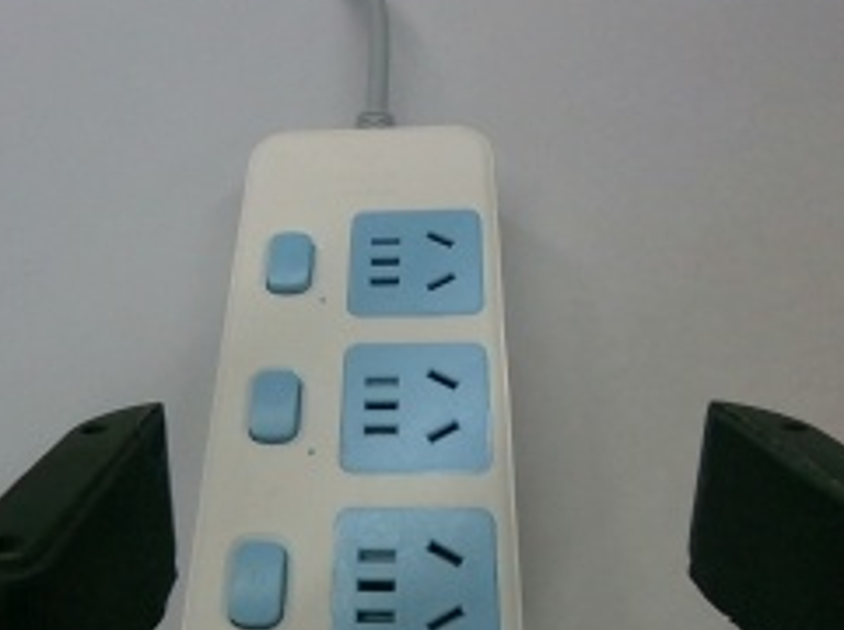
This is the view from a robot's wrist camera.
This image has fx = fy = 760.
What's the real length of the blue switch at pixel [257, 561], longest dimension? 1.9 centimeters
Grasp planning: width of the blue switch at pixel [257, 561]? 1.2 centimeters
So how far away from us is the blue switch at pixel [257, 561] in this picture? 16.7 centimeters
